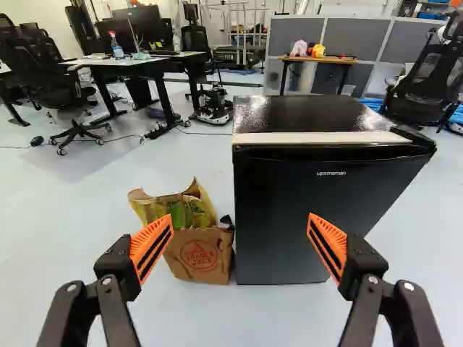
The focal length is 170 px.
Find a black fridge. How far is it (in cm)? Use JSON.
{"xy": [320, 155], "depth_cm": 37.7}
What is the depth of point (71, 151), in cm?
187.5
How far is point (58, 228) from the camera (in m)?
1.125
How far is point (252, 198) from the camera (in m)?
0.449
